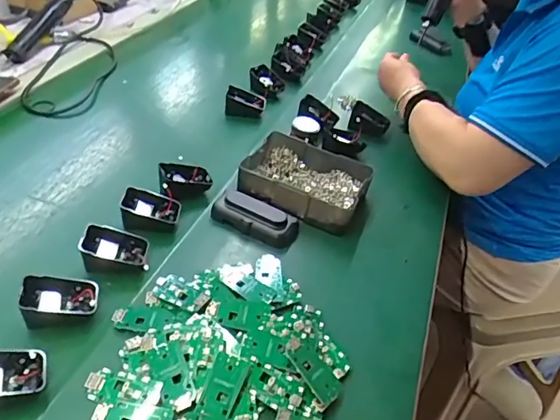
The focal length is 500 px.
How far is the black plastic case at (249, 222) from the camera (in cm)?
61.4
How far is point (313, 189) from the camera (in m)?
0.659
